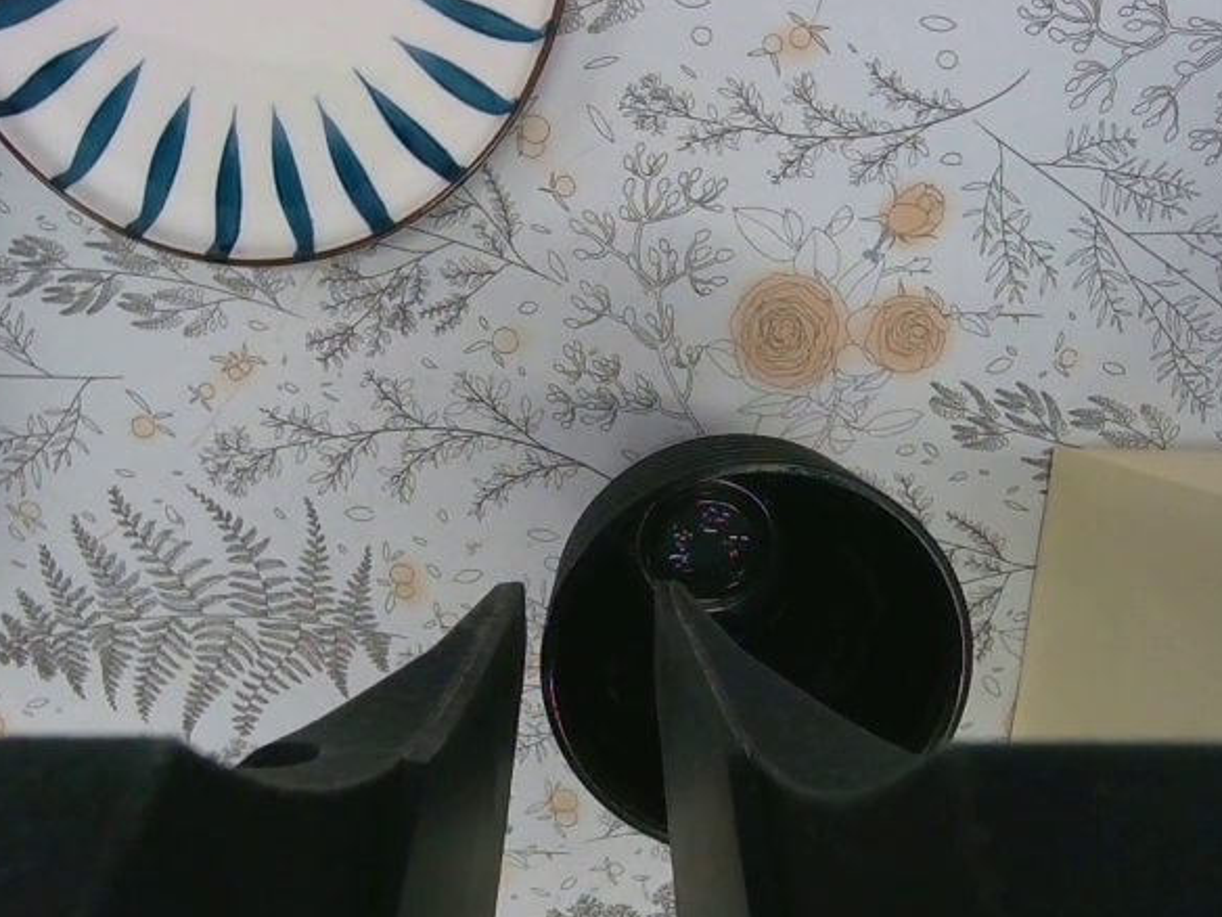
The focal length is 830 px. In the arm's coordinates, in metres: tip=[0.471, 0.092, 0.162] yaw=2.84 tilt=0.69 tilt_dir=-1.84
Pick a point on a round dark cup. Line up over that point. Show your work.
Round dark cup: pixel (819, 574)
Where the gripper would land: (603, 473)
Error right in the picture ~ 0.059 m
Error up in the picture ~ -0.016 m
Picture right, in the arm's axes = (cos(yaw), sin(yaw)) = (cos(2.84), sin(2.84)) = (-0.955, 0.297)
Picture up, in the arm's axes = (-sin(yaw), cos(yaw)) = (-0.297, -0.955)
Move = error right * picture right + error up * picture up = 0.059 * (-0.955, 0.297) + (-0.016) * (-0.297, -0.955) = (-0.052, 0.033) m
Target = tip + move = (0.471, 0.092) + (-0.052, 0.033) = (0.419, 0.125) m
Length of the move = sqrt((-0.052)**2 + 0.033**2) = 0.062 m
Lined up before the move (within 0.02 m)? 0.062 >= 0.02, so no
